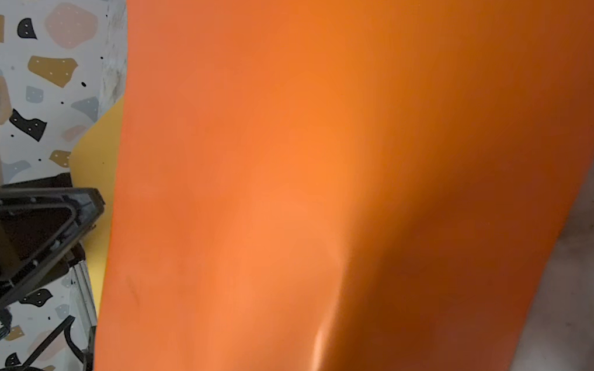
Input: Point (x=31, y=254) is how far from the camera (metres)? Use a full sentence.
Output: Along the camera's viewing axis, point (x=31, y=254) is 0.257 metres out.
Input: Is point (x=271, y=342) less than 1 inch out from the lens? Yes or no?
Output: no
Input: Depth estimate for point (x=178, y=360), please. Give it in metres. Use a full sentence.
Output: Point (x=178, y=360) lies at roughly 0.113 metres from the camera.
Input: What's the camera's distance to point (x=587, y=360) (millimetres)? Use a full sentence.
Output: The estimated depth of point (x=587, y=360) from the camera is 88 millimetres.
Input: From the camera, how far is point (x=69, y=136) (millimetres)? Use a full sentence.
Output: Point (x=69, y=136) sits 685 millimetres from the camera.
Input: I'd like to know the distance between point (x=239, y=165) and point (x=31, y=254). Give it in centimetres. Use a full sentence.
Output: The actual distance between point (x=239, y=165) and point (x=31, y=254) is close to 22.2 centimetres.
